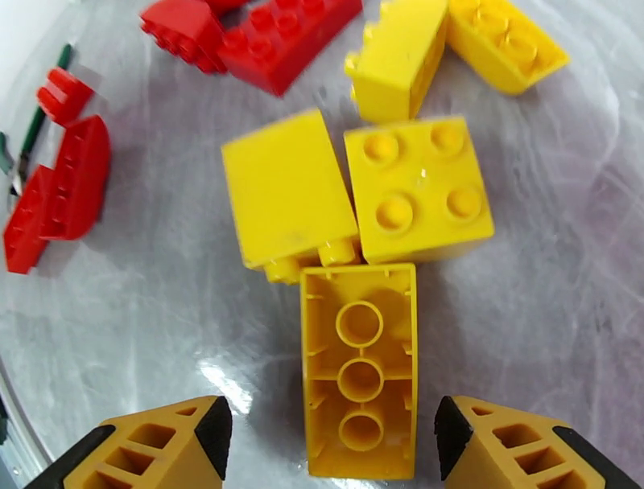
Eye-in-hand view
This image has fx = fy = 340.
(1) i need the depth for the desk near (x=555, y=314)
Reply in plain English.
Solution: Its depth is about 3.9 inches.
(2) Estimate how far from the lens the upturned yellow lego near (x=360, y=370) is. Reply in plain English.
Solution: 3.6 inches.
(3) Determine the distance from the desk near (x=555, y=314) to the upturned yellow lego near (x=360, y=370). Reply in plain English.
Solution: My estimate is 2.9 inches.
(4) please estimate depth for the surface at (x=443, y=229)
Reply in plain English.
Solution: Its depth is about 2.9 inches.
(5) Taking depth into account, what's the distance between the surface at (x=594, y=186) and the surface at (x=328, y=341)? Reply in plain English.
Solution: Roughly 4.6 inches.
